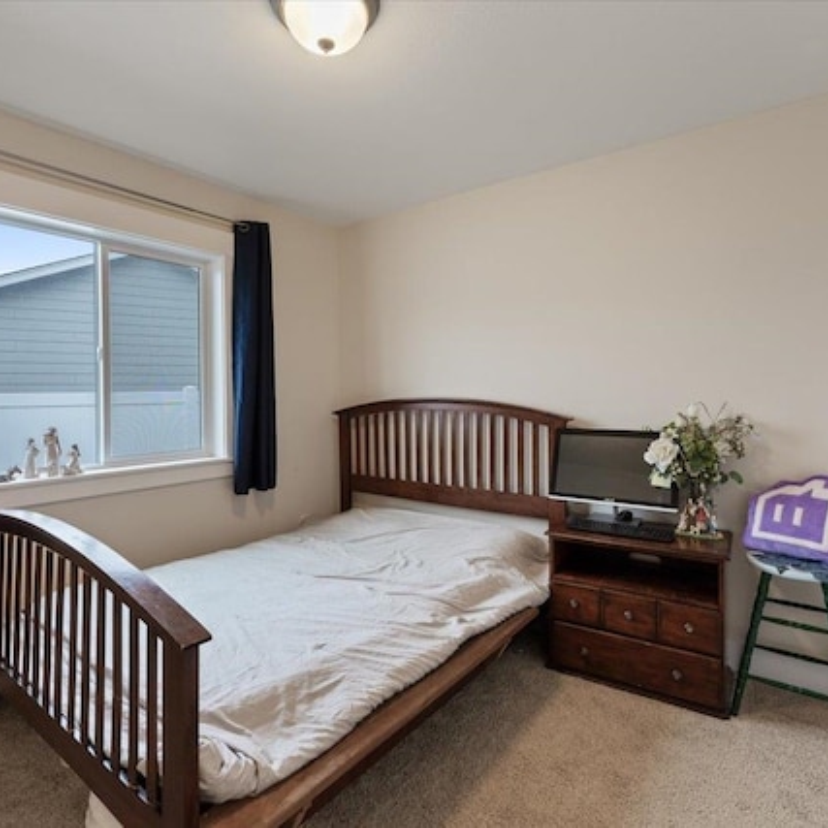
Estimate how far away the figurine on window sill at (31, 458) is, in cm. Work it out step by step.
Endpoints: (33, 437), (30, 479)
Real size ~ 18.9 cm
Size in pixels = sqrt((33 - 30)**2 + (479 - 437)**2) = 42 px
Focal length ~ 530 px
Distance from the camera = focal length * real size / size in pixels = 530 * 18.9 / 42 = 238.5 cm
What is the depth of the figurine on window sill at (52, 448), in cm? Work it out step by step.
Endpoints: (50, 426), (55, 476)
Real size ~ 23.3 cm
Size in pixels = sqrt((55 - 50)**2 + (476 - 426)**2) = 50 px
Distance from the camera = focal length * real size / size in pixels = 530 * 23.3 / 50 = 247.0 cm
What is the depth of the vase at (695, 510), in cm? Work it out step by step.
Endpoints: (700, 484), (699, 536)
Real size ~ 22.8 cm
Size in pixels = sqrt((700 - 699)**2 + (536 - 484)**2) = 52 px
Distance from the camera = focal length * real size / size in pixels = 530 * 22.8 / 52 = 232.4 cm
